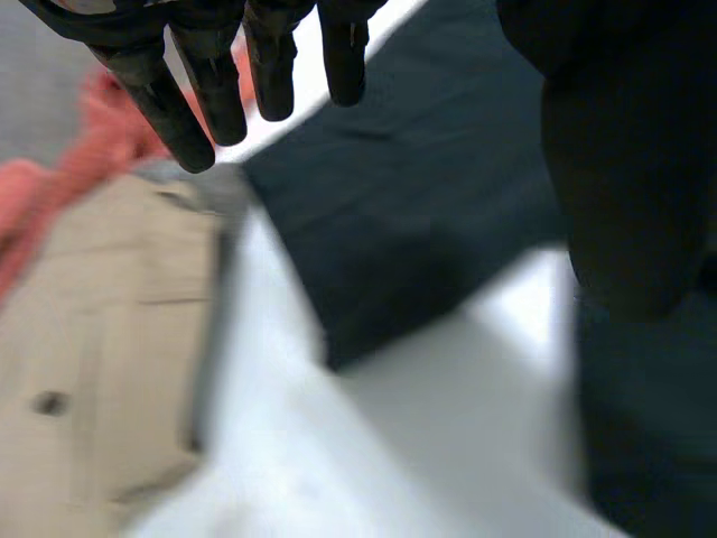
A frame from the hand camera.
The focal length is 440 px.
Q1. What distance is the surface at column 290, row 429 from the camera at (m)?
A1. Approximately 0.257 meters.

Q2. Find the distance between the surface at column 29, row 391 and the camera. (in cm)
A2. It's about 29.2 centimeters away.

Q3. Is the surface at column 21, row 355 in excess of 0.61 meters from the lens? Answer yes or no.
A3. no

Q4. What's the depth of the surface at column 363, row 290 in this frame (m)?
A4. 0.290 meters, roughly.

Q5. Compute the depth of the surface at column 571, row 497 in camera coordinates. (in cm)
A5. It's roughly 19.3 centimeters from the lens.

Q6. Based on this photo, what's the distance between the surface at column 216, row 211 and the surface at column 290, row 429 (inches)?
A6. I'd say 7.6 inches.

